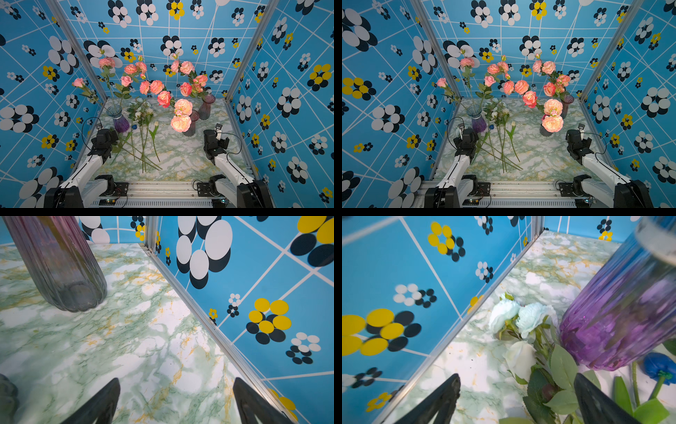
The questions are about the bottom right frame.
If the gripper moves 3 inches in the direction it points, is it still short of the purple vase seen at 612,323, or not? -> nope
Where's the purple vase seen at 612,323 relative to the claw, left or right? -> right
